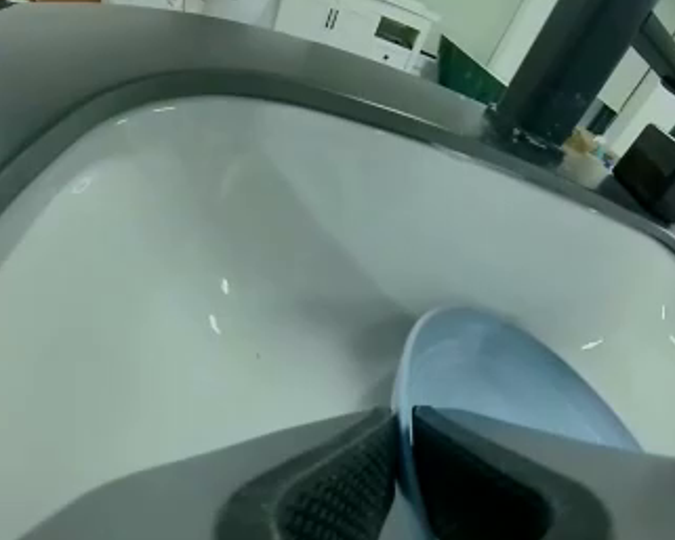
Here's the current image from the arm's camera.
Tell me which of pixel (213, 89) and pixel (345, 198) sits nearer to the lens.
Pixel (213, 89).

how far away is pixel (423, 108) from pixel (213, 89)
Approx. 10.6 centimetres.

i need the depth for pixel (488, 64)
Approx. 228.8 centimetres.

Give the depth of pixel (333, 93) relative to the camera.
Approx. 13.6 centimetres.

